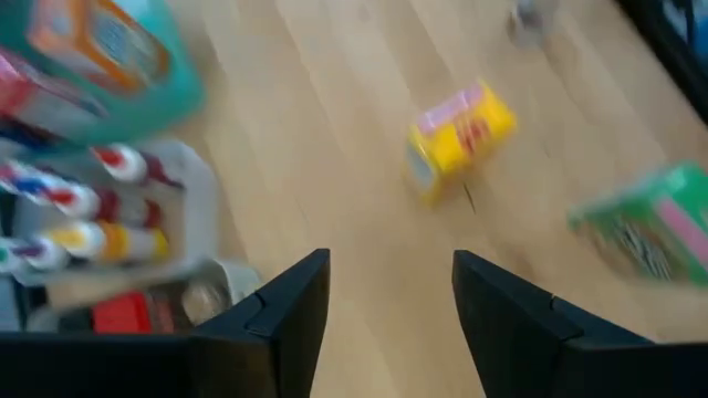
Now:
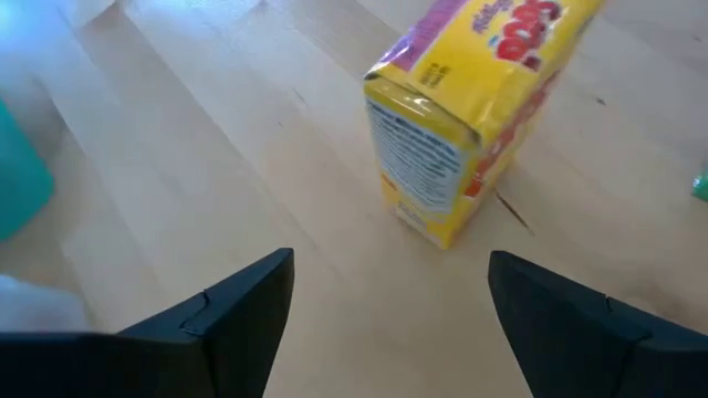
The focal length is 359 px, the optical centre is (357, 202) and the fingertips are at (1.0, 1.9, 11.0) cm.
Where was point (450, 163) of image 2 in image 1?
[430, 176]
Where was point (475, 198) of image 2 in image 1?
[445, 188]
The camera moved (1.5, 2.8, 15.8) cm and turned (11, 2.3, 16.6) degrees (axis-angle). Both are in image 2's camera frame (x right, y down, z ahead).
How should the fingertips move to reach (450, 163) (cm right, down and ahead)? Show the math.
Same point in image 1: (430, 176)
Lens distortion: small
Corrected for the turn = (430, 176) rotated by (-11, -2.3, -16.6) degrees = (415, 227)
Parallax in y = 227 - 163 = 64 px
Pixels from centre = 227 - 202 = 25 px
Depth = (focal length * move down - pixels from centre * move ahead) / parallax = (359 * 2.8 - 25 * 15.8) / 64 = (1005.2 - 395) / 64 = 610.2 / 64 = 9.5 cm
Right of the camera = (x - centre x) * depth / focal length = (450 - 357) * 9.5 / 359 = 2.5 cm
Down from the camera = (y - centre y) * depth / focal length = (163 - 202) * 9.5 / 359 = -1.0 cm
From the fingertips = (right, down, depth) - fingertips = (2.5, -1.0, 9.5) - (1.0, 1.9, 11.0) = (1.5, -2.9, -1.5) cm
Between the fingers? no
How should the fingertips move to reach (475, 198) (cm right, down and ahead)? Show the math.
Same point in image 1: (445, 188)
Lens distortion: small
Corrected for the turn = (445, 188) rotated by (-11, -2.3, -16.6) degrees = (433, 234)
Parallax in x = 433 - 475 = -42 px
Pixels from centre = 433 - 357 = 76 px
Depth = (focal length * move right - pixels from centre * move ahead) / parallax = (359 * 1.5 - 76 * 15.8) / (-42) = (538.5 - 1200.8) / (-42) = -662.3 / (-42) = 15.8 cm
Right of the camera = (x - centre x) * depth / focal length = (475 - 357) * 15.8 / 359 = 5.2 cm
Down from the camera = (y - centre y) * depth / focal length = (198 - 202) * 15.8 / 359 = -0.2 cm
From the fingertips = (right, down, depth) - fingertips = (5.2, -0.2, 15.8) - (1.0, 1.9, 11.0) = (4.2, -2.1, 4.8) cm
Between the fingers? no
